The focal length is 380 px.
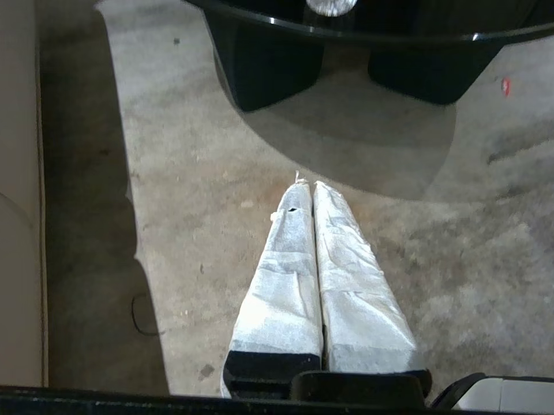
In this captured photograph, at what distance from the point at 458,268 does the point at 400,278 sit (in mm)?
124

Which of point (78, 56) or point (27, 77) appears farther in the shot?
point (78, 56)

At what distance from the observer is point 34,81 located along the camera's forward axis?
759mm

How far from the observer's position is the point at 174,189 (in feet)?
2.80

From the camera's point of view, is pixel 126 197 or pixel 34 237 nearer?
pixel 34 237

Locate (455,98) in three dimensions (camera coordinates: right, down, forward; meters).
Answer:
(0.452, -0.278, 0.952)

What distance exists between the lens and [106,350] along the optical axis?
2.222 ft

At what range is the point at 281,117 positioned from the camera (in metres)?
0.96

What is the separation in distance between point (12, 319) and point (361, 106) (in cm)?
86.2

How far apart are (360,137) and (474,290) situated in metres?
0.43

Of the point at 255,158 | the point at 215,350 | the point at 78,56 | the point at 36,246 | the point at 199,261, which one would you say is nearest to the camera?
the point at 36,246

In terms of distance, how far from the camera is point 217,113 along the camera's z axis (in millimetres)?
968

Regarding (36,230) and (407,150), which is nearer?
(36,230)

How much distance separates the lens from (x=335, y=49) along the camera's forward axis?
1.08 meters

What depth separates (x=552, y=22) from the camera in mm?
459

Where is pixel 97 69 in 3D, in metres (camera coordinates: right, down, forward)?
(-0.508, -0.390, 1.050)

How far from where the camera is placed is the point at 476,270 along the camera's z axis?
2.483ft

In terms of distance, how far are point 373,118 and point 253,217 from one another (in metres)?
0.42

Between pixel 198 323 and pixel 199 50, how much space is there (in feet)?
2.59

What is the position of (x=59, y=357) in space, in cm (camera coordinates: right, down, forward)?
(-39.7, 27.5, 66.9)

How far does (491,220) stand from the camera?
32.06 inches

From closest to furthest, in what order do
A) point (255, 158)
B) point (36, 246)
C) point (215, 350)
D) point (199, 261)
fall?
1. point (36, 246)
2. point (215, 350)
3. point (199, 261)
4. point (255, 158)

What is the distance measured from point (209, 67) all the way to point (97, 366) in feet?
2.62
